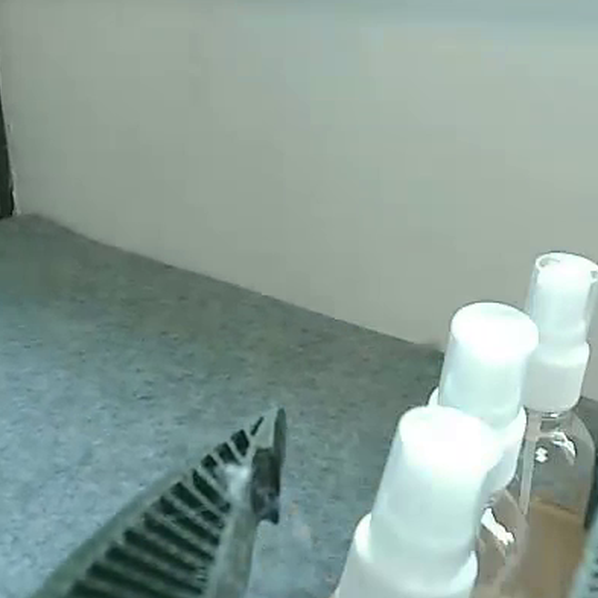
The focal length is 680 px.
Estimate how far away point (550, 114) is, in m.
0.370
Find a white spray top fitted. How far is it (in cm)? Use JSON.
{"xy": [563, 295], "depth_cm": 18.0}
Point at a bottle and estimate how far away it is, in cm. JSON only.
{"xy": [411, 565], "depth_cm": 11.2}
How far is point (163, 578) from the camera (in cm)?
8.6
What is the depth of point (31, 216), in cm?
66.5
